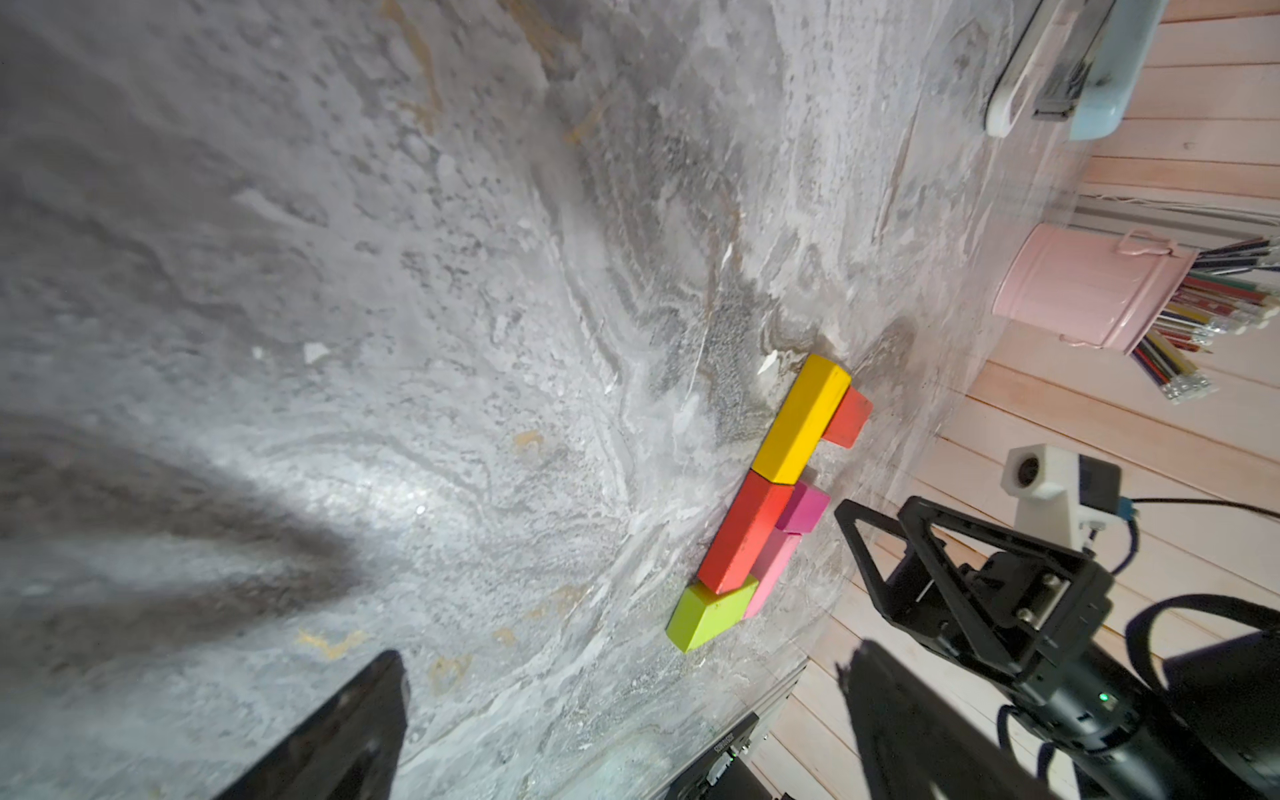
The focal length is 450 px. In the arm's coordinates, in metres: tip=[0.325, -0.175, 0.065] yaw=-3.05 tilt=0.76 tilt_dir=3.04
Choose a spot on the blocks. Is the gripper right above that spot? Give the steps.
Blocks: pixel (761, 498)
Going straight down, the gripper lands at: (509, 526)
Gap right in the image ≈ 0.119 m
Gap up in the image ≈ -0.061 m (measured parallel to the ground, though from here the point appears above the landing spot)
Image right, in the arm's axes = (cos(yaw), sin(yaw)) = (cos(-3.05), sin(-3.05)) = (-0.996, -0.091)
Image up, in the arm's axes = (-sin(yaw), cos(yaw)) = (0.091, -0.996)
Move = gap right × image right + gap up × image up = 0.119 × (-0.996, -0.091) + (-0.061) × (0.091, -0.996) = (-0.124, 0.050) m
Target = tip + move = (0.325, -0.175) + (-0.124, 0.050) = (0.201, -0.125) m
Distance to move = √((-0.124)² + 0.050²) = 0.134 m
Lined up (within 0.02 m)? 0.134 ≥ 0.02, so no
